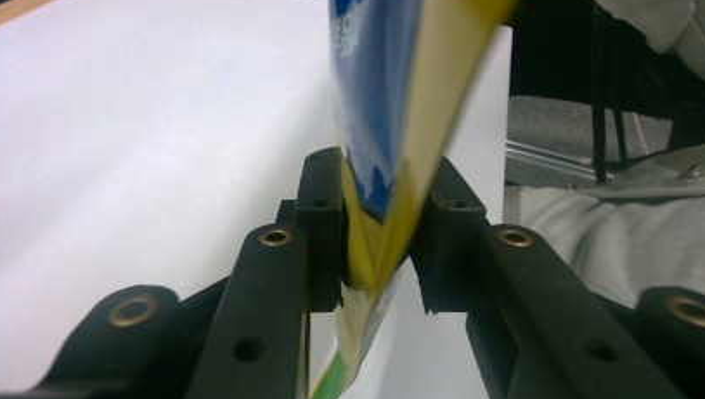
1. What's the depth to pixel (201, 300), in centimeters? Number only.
7.0
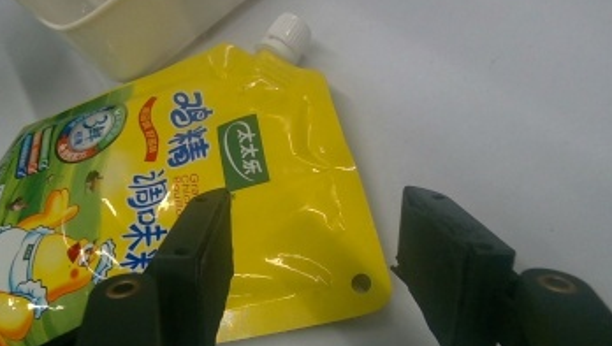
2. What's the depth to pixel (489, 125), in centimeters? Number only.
15.6
